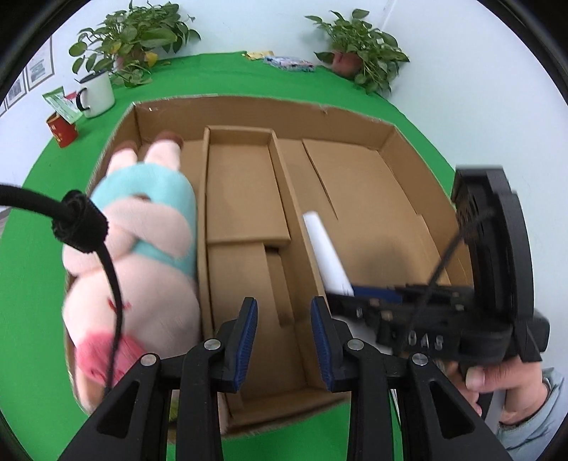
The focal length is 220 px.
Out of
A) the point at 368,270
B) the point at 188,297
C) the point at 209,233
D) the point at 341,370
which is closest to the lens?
the point at 341,370

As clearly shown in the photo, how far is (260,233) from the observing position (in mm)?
175

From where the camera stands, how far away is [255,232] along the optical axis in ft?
0.571

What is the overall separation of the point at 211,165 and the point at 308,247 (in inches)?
4.94

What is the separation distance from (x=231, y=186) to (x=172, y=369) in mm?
162

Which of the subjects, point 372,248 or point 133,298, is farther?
point 372,248

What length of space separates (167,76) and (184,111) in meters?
0.455

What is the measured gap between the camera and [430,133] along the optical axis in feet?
1.943

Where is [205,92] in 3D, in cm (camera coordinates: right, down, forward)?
(-18.4, -36.3, 39.4)

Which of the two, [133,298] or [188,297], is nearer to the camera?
[133,298]

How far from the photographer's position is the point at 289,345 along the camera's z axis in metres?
0.148

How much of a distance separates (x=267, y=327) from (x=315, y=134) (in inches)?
12.03

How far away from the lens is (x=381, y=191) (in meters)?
0.313

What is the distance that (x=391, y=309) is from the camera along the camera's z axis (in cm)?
12.4

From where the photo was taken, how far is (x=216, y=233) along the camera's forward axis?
0.540 feet

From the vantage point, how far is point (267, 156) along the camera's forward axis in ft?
0.725

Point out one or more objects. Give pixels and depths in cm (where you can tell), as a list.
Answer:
- plush pig [142, 255]: 9.6 cm
- red tin [63, 129]
- white mug [98, 93]
- green tablecloth [43, 284]

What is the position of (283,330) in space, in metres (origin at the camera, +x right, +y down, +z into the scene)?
(0.000, 0.063, 0.152)
